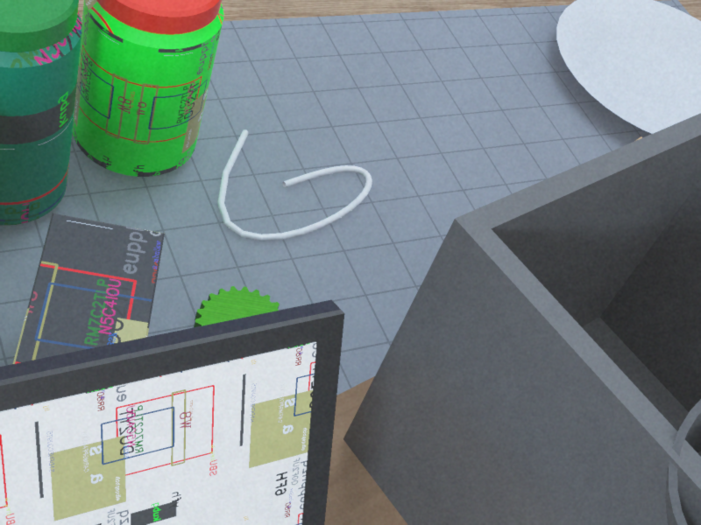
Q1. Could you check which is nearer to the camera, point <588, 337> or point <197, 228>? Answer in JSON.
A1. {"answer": "point <588, 337>"}

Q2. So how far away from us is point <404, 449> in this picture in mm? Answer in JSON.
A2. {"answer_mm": 501}

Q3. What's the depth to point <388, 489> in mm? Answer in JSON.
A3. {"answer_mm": 524}

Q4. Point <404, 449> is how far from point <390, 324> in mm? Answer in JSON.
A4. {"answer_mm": 112}

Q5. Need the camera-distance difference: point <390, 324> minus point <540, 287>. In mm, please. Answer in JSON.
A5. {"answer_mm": 194}

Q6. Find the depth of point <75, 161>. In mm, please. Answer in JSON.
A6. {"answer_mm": 615}

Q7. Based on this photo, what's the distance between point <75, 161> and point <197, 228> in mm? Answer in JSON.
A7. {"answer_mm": 81}

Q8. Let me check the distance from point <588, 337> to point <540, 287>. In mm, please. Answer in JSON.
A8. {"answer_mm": 26}

